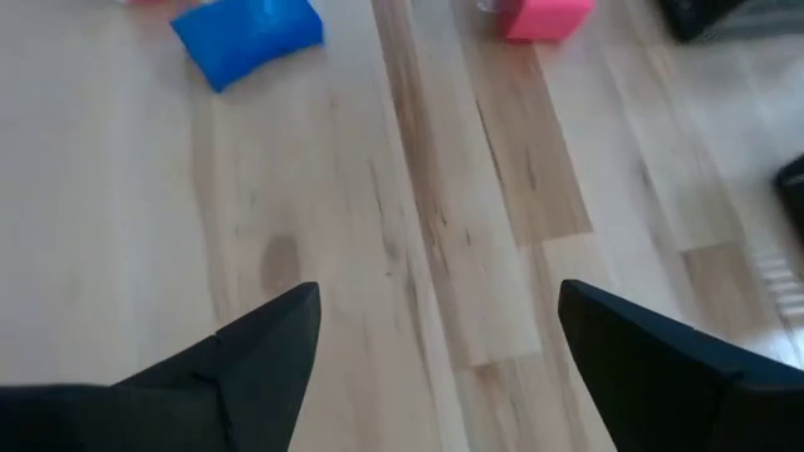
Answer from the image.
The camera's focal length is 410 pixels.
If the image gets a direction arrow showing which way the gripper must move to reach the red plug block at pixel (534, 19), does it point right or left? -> right
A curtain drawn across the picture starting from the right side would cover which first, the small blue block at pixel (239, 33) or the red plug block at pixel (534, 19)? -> the red plug block
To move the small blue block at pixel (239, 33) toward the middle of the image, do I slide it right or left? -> right
